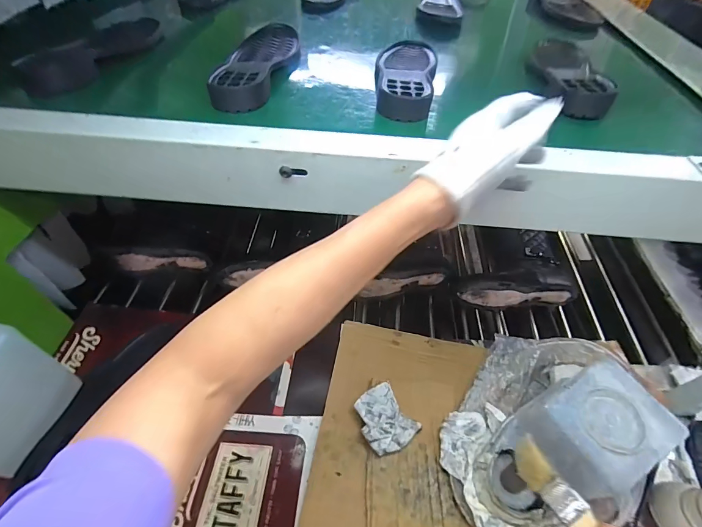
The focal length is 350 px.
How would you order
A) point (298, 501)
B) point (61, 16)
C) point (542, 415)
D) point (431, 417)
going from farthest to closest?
point (61, 16) → point (431, 417) → point (298, 501) → point (542, 415)

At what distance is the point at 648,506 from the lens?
443mm

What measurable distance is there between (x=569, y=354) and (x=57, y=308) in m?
0.845

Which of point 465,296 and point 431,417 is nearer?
point 431,417

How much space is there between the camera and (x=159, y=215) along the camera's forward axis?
74.9cm

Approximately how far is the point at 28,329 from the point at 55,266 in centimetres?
10.7

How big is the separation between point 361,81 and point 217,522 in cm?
59.9

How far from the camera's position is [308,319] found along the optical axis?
262 millimetres

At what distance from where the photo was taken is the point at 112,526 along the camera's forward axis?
0.514 ft

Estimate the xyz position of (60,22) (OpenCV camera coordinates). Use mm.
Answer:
(-462, -383, 553)

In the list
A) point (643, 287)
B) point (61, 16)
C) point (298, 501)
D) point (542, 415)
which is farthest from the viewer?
point (643, 287)

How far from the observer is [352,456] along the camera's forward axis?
1.485ft

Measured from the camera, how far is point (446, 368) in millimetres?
539

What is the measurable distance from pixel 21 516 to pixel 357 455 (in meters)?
0.365

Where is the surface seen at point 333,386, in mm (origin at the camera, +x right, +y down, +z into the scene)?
(-26, 183, 515)

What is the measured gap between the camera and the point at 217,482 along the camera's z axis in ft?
1.471

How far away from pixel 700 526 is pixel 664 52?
66.8 centimetres

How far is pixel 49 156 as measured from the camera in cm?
51.0

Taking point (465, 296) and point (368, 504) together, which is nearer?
point (368, 504)

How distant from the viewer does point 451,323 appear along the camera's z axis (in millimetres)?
912

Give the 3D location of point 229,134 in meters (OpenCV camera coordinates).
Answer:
(-0.122, -0.129, 0.349)

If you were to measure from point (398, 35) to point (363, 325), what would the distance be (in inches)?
20.02

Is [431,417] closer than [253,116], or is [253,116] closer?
[253,116]
